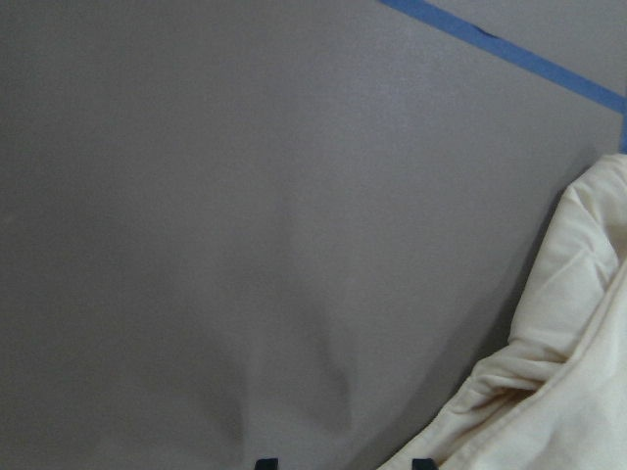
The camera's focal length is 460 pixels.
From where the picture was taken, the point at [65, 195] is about 15.5 cm away.
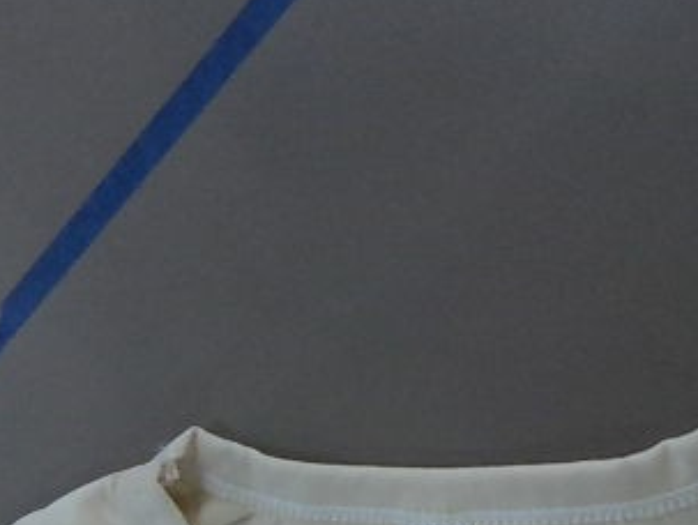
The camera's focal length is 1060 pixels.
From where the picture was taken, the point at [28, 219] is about 33.2 cm away.
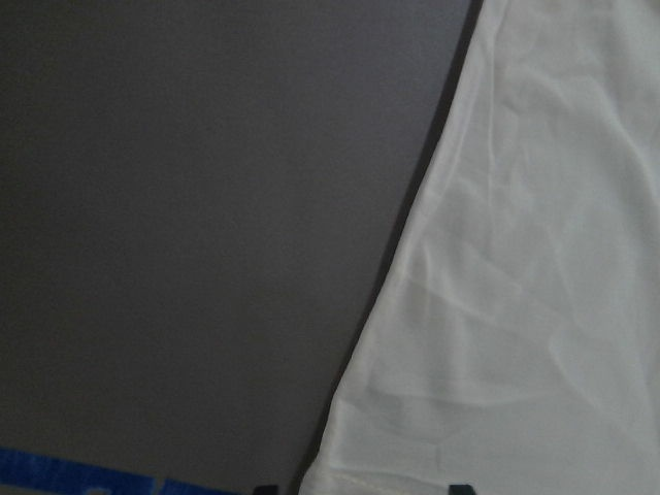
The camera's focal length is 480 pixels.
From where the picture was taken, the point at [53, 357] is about 14.1 cm away.
